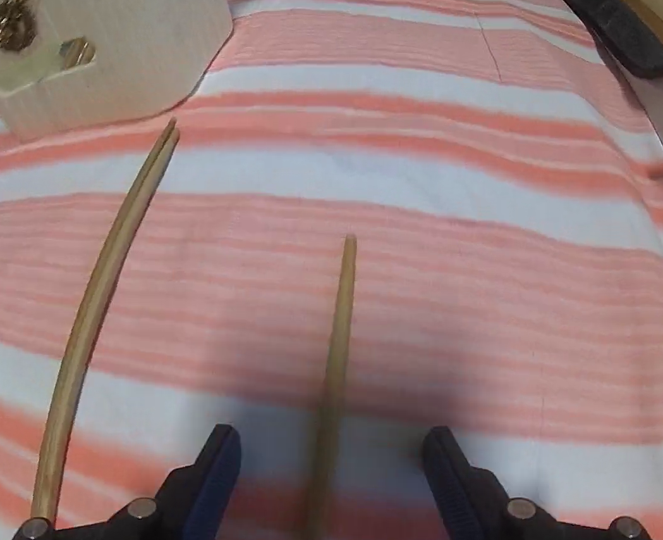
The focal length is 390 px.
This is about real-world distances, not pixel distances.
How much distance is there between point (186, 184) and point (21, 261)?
0.327 feet

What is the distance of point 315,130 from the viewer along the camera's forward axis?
0.180 metres

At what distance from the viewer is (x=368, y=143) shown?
0.174 metres

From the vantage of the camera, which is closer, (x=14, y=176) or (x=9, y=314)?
(x=9, y=314)

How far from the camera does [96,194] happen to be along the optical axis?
6.75 inches

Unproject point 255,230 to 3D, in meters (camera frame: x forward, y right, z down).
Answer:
(0.154, -0.030, -0.016)

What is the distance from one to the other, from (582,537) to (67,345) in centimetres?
18.2

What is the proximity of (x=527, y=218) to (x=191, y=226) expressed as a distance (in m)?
0.143

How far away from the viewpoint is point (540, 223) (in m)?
0.150

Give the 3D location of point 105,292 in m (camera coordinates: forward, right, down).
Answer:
(0.141, -0.093, 0.006)

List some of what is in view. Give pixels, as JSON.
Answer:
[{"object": "cream utensil holder", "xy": [135, 18]}, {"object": "dark mat", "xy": [615, 30]}]

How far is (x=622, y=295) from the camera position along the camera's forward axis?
13.1 centimetres

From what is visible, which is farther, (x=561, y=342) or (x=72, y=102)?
(x=72, y=102)

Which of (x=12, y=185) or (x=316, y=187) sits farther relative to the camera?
(x=12, y=185)

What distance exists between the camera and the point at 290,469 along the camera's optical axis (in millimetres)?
112

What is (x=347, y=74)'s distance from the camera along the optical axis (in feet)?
0.664

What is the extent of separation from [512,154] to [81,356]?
21.0 cm
